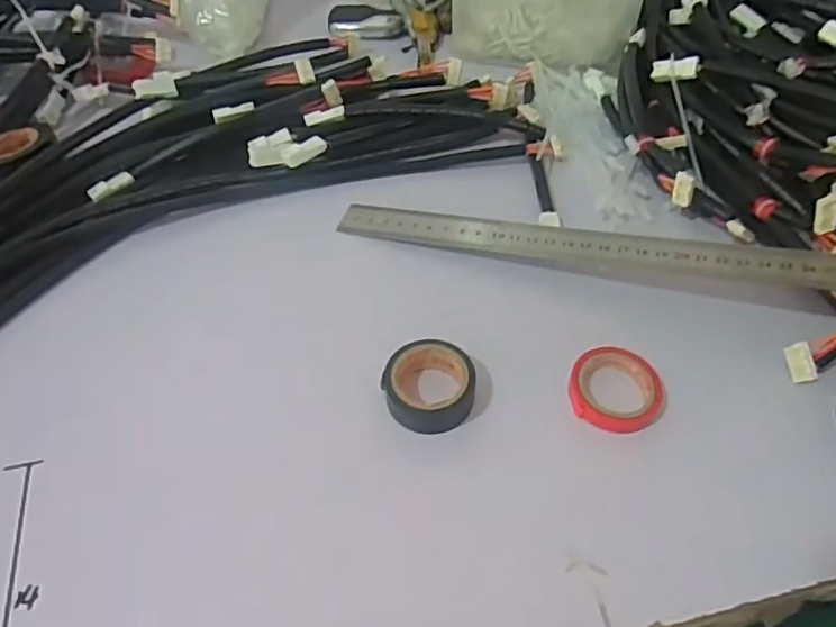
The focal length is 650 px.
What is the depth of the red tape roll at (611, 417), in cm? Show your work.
Edges: (567, 391), (665, 391)
Physical size ≈ 4.8 cm
Apparent size = 665 − 567 = 98 px
Distance = focal length × physical size / apparent size = 650 × 4.8 / 98 = 31.8 cm
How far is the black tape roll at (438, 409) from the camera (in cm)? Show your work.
Edges: (380, 385), (476, 385)
Physical size ≈ 4.7 cm
Apparent size = 476 − 380 = 96 px
Distance = focal length × physical size / apparent size = 650 × 4.7 / 96 = 31.8 cm
